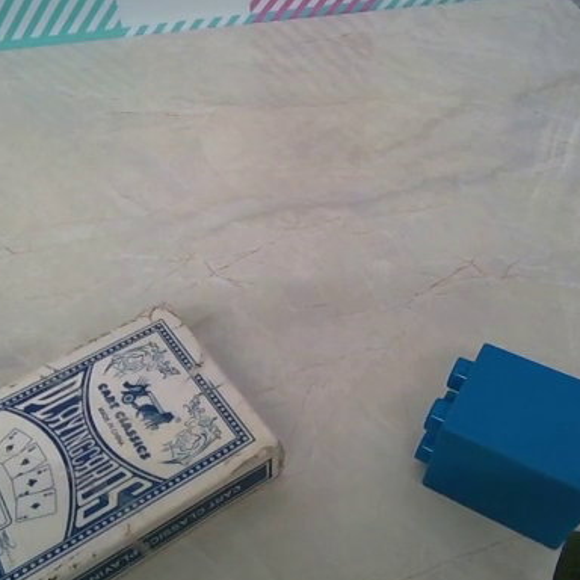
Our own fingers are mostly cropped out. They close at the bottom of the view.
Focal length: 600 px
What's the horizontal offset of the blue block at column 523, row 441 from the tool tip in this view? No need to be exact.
right: 0.06 m

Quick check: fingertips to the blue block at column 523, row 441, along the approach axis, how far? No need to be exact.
0.05 m

